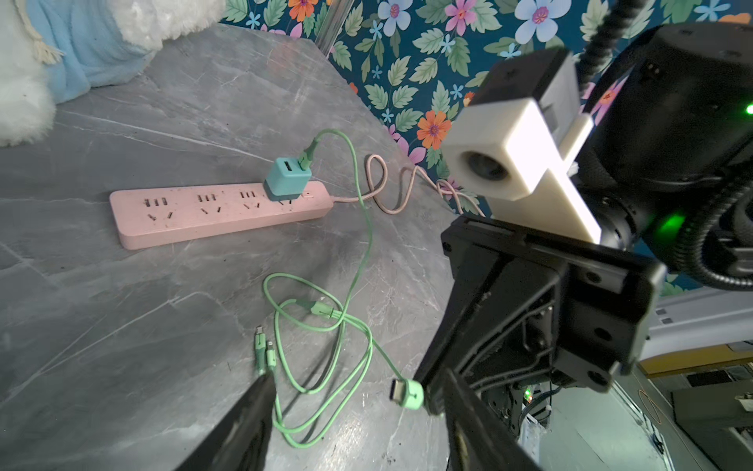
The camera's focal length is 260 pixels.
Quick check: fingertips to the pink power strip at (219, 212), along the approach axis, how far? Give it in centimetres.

18.9

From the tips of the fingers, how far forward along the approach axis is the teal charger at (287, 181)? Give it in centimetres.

22.5

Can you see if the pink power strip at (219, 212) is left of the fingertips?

Yes.

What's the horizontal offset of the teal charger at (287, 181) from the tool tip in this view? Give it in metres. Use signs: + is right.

-0.085

